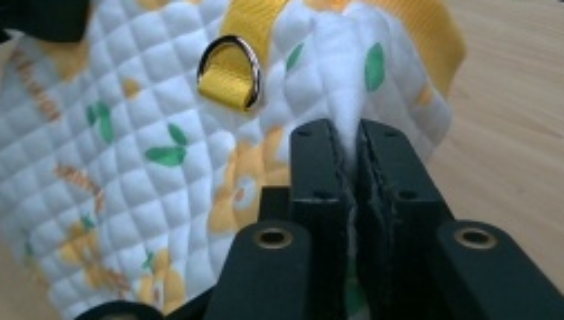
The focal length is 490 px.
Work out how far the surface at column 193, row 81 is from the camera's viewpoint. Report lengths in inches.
5.4 in.
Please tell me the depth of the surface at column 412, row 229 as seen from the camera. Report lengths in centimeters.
7.4 cm.
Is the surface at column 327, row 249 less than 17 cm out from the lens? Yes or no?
Yes.
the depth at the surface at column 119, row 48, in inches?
5.8 in.
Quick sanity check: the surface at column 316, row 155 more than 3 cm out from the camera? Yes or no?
Yes.
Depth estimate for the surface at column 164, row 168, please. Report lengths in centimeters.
13.9 cm.
